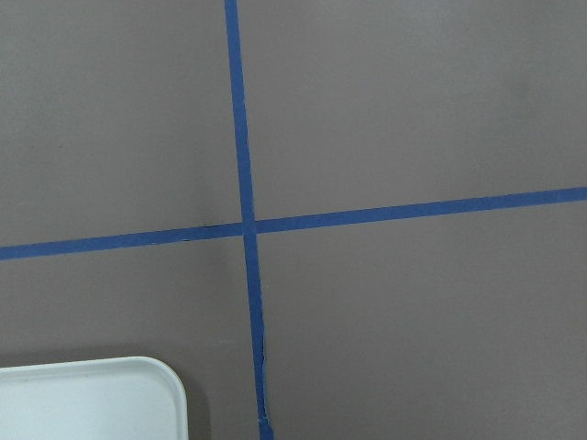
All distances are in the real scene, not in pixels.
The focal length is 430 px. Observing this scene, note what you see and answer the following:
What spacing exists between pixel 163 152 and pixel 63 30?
0.451ft

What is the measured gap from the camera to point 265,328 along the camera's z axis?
1.013 feet

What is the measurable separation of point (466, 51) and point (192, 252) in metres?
0.265

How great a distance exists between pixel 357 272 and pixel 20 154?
0.908 ft

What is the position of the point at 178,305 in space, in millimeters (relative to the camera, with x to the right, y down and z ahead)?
(-85, 61, 313)

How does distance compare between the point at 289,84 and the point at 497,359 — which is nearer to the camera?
the point at 497,359

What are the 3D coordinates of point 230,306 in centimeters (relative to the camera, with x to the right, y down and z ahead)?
(-4.6, 6.2, 31.2)

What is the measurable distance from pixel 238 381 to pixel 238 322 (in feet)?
0.136

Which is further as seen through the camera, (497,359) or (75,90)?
(75,90)

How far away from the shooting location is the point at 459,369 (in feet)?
0.987

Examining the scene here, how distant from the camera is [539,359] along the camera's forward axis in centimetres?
30.0

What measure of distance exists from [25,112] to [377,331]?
1.058ft

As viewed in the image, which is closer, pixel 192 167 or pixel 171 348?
pixel 171 348

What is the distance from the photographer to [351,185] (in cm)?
32.3

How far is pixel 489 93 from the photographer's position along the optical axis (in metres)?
0.332

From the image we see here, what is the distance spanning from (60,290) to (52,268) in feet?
0.059

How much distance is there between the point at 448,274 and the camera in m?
0.311

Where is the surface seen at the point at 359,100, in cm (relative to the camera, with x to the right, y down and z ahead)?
(5.2, -9.6, 33.3)

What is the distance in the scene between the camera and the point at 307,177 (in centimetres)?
32.5

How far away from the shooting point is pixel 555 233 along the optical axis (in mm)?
314

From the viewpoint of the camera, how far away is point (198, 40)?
0.344 metres
